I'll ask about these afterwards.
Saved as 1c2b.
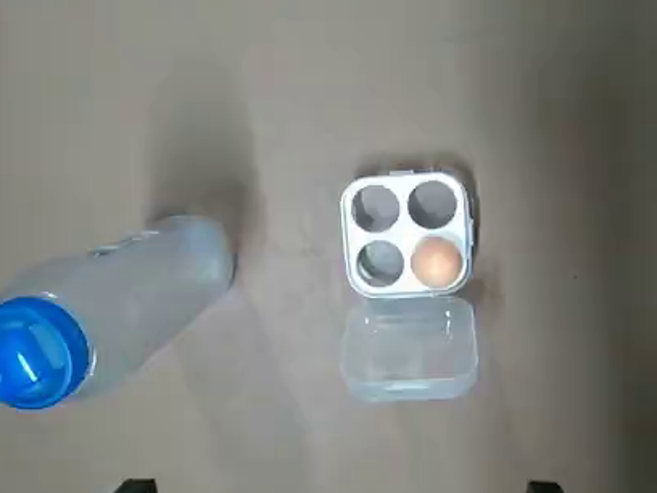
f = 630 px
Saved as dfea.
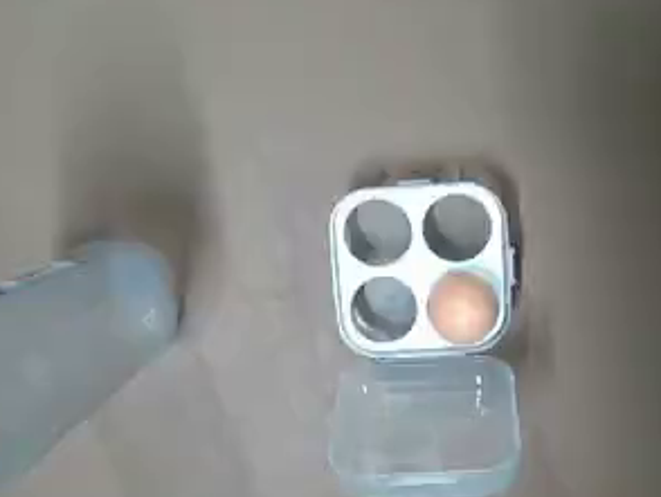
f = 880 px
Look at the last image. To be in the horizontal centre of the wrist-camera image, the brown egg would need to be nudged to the left.
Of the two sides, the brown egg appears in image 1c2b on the right.
